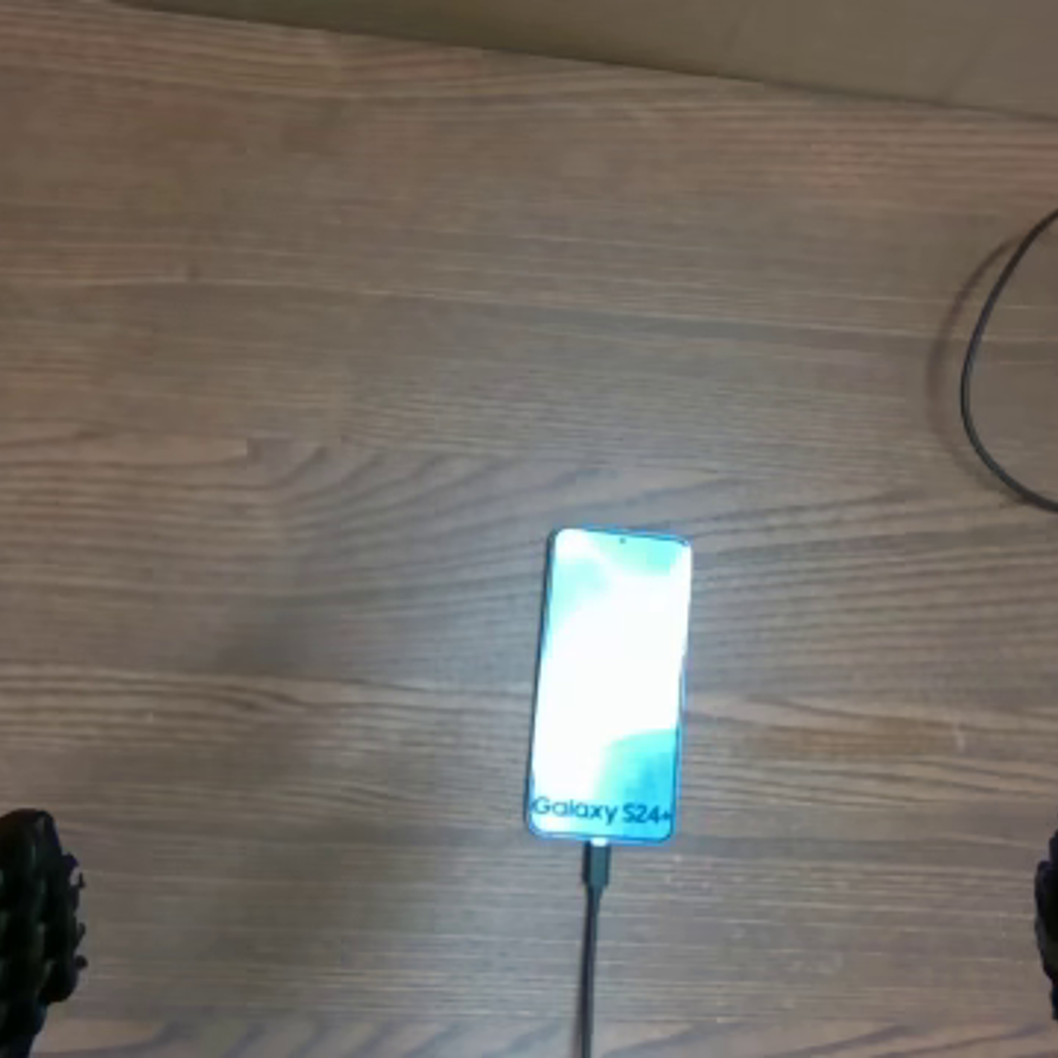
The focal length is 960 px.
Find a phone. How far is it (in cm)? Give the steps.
Location: (609, 671)
Edge pixels: (598, 838), (623, 530)
Span in pixels = sqrt((623 - 598)**2 + (838 - 530)**2) = 309 px
Actual span ~ 15.7 cm
Depth = focal length * actual span / span in pixels = 960 * 15.7 / 309 = 48.8 cm
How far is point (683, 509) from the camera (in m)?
0.525
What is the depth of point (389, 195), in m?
0.541
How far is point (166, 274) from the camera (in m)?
0.515
